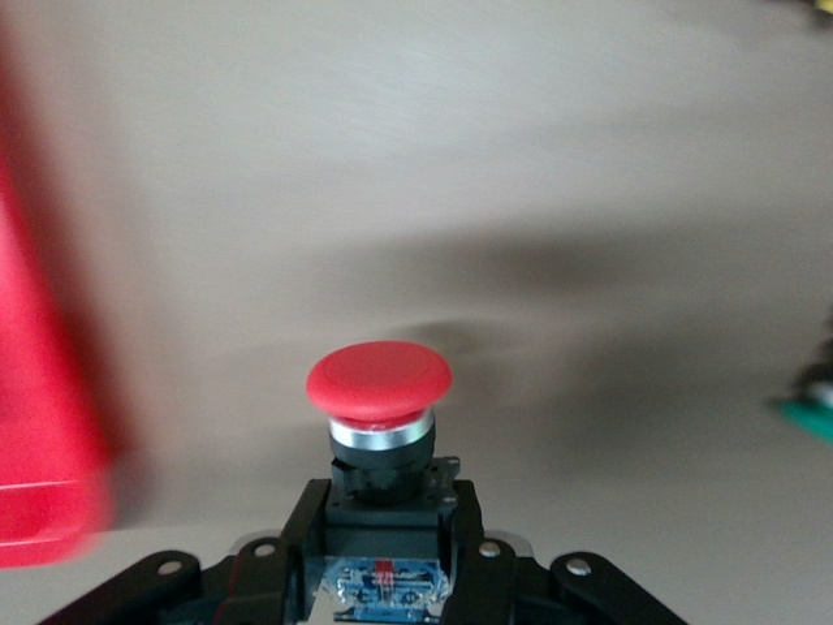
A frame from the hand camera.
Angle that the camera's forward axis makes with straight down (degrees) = 16
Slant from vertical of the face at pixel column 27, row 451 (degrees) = 87
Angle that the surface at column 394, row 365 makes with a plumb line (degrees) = 9
